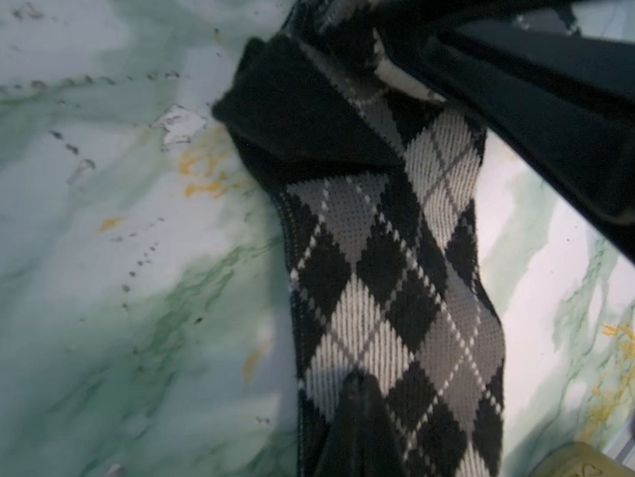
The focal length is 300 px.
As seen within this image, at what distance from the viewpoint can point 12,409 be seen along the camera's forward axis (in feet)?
0.261

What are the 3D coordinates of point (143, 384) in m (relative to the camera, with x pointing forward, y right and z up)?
(0.086, -0.044, -0.035)

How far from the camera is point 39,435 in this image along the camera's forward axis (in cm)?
8.1

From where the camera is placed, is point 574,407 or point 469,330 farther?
point 574,407

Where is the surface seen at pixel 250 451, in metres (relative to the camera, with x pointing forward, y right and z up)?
(0.094, -0.018, -0.058)

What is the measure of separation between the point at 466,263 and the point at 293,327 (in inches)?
2.56

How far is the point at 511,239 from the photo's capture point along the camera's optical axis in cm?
12.1

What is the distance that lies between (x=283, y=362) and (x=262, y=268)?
28mm

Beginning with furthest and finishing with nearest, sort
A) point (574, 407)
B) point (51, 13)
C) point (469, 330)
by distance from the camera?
point (574, 407) → point (469, 330) → point (51, 13)

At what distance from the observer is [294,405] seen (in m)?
0.097

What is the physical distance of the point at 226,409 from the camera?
9.2 centimetres

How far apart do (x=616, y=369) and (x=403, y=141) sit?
17.8cm

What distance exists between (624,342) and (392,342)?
16.3 centimetres

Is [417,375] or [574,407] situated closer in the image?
[417,375]

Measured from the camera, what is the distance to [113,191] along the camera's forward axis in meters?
0.082

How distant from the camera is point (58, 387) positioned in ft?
0.267

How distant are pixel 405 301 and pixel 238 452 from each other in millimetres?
64

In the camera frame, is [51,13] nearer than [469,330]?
Yes

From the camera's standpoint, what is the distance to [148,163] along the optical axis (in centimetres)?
8.4

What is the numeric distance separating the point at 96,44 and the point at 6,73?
0.019 meters

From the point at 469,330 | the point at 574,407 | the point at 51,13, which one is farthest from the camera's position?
the point at 574,407

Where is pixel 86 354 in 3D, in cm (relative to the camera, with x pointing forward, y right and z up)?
(8.3, -5.5, -2.6)

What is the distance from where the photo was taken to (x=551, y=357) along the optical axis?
0.131 meters
